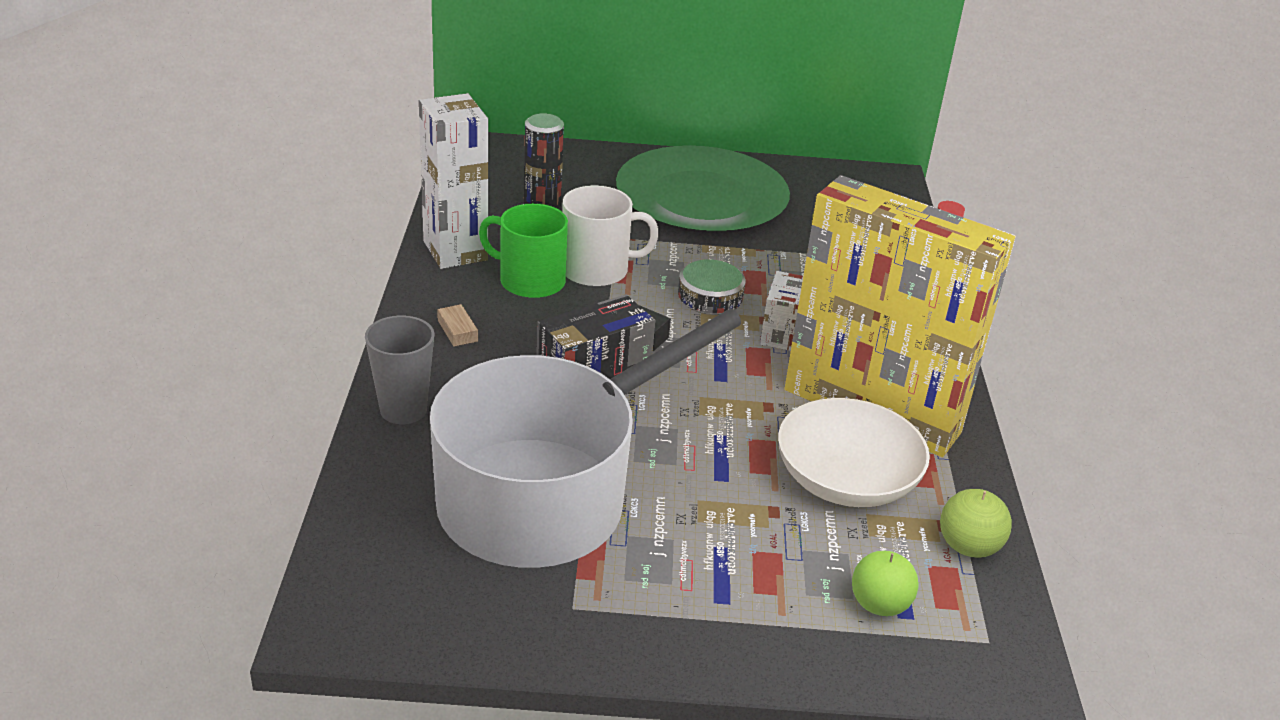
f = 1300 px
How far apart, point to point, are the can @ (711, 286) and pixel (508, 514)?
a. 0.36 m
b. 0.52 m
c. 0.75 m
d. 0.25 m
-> b
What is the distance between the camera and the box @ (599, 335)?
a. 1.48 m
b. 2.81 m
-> a
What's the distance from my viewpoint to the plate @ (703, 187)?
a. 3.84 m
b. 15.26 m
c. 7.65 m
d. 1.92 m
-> d
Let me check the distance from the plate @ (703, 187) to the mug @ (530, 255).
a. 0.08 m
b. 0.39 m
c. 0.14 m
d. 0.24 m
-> b
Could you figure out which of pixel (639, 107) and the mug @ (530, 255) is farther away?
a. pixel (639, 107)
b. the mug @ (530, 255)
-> a
